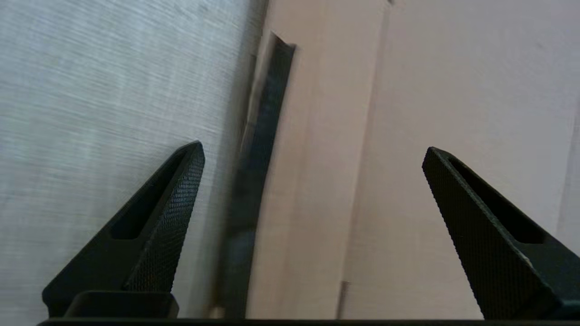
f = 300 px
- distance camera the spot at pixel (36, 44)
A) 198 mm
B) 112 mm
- B
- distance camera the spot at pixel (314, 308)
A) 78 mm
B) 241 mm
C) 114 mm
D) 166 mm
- D
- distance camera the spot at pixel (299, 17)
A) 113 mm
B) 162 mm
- B
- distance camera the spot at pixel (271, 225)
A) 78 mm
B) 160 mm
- B
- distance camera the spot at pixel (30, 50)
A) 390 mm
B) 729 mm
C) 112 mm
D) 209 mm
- C
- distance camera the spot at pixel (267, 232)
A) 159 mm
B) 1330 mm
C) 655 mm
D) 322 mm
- A
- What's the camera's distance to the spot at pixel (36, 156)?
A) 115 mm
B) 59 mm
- A
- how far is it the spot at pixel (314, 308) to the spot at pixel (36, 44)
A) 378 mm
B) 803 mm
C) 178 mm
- C
